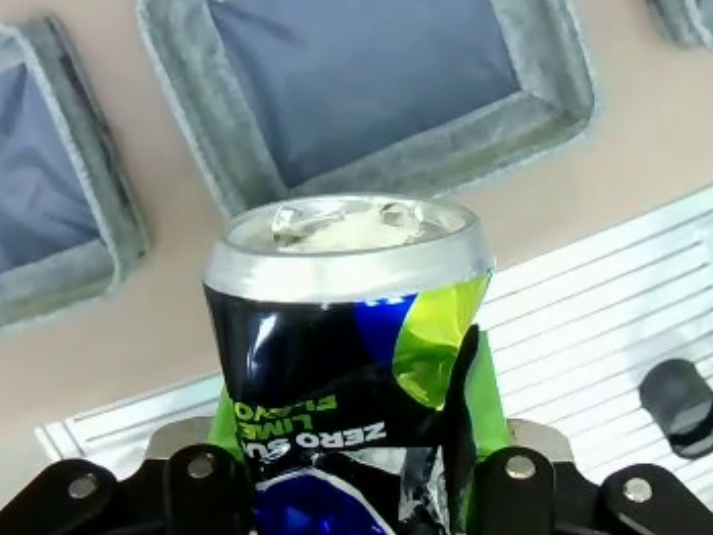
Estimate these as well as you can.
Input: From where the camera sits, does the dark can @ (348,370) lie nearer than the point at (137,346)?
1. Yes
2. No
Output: 1
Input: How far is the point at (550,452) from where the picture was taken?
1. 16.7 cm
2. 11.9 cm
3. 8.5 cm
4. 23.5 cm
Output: 2
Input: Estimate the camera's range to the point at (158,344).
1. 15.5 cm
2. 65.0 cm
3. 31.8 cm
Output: 2
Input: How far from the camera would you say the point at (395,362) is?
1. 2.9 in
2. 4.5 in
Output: 2
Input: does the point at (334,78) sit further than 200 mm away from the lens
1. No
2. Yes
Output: 2
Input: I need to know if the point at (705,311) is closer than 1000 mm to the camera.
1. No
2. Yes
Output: 2
